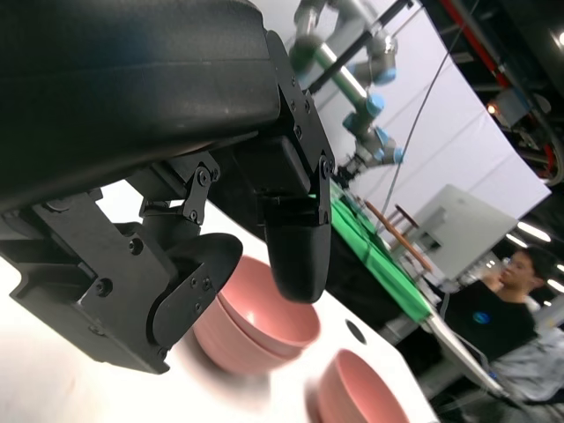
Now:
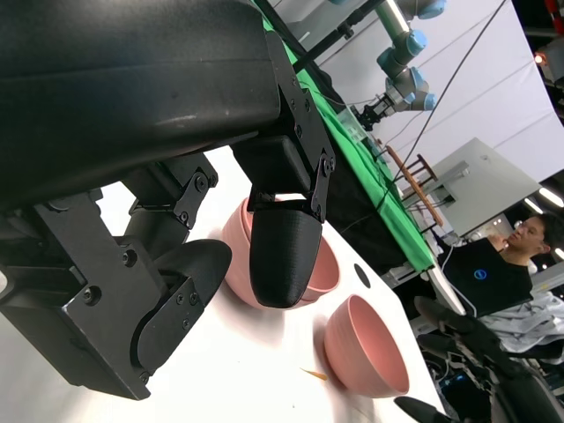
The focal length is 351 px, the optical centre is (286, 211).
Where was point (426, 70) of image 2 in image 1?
[390, 129]
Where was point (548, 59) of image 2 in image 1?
[500, 109]
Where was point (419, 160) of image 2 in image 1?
[398, 211]
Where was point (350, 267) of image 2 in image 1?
[340, 323]
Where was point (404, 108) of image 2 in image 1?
[376, 164]
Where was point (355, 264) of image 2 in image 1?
[346, 320]
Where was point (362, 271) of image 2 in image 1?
[355, 327]
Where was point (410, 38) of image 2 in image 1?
[369, 102]
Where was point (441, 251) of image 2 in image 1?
[439, 299]
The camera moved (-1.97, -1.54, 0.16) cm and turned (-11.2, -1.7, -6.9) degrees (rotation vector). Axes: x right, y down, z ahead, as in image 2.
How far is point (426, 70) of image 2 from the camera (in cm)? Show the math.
Match in image 1: (390, 129)
Lens distortion: small
Corrected for the turn = (390, 129) rotated by (11.2, 1.7, 6.9) degrees = (423, 66)
Disparity in y = 66 − 70 = -4 px, too small to triangulate
Estimated depth ≈ 215.3 cm
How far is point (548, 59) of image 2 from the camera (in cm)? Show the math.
Match in image 1: (500, 109)
Lens distortion: small
Corrected for the turn = (500, 109) rotated by (11.2, 1.7, 6.9) degrees = (547, 57)
Disparity in y = 57 − 59 = -2 px, too small to triangulate
Estimated depth ≈ 448.1 cm
